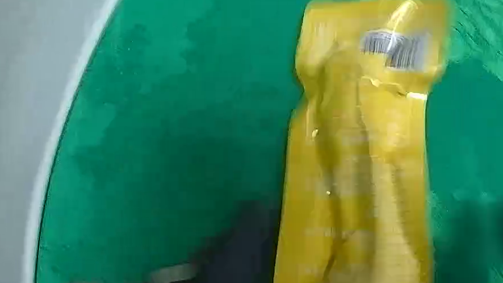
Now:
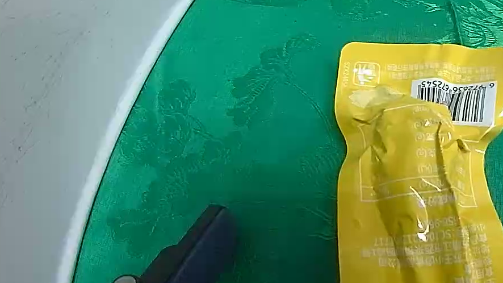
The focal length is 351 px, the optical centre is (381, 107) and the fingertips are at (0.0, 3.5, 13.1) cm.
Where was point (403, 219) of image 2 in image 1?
[333, 155]
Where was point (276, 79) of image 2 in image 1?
[226, 25]
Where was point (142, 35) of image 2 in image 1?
out of view
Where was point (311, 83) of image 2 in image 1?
[258, 31]
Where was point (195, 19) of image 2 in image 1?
out of view
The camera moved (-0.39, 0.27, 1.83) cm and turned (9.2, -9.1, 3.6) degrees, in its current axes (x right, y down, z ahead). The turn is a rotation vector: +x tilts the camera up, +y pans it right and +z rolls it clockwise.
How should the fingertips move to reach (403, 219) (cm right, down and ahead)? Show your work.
In image 1: (333, 155)
Lens distortion: too large to triangulate
Estimated depth ≈ 9.8 cm
Right of the camera ≈ 0.6 cm
Down from the camera ≈ 3.3 cm
Offset = (right, down, depth) - fingertips = (0.6, 3.3, 9.8) - (0.0, 3.5, 13.1) = (0.6, -0.2, -3.3) cm
Would the fingertips close on that exact spot? maybe
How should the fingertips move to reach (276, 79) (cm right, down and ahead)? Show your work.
In image 1: (226, 25)
Lens distortion: too large to triangulate
Estimated depth ≈ 15.0 cm
Right of the camera ≈ -4.7 cm
Down from the camera ≈ -1.3 cm
Offset = (right, down, depth) - fingertips = (-4.7, -1.3, 15.0) - (0.0, 3.5, 13.1) = (-4.7, -4.8, 1.9) cm
Would the fingertips close on that exact spot? no
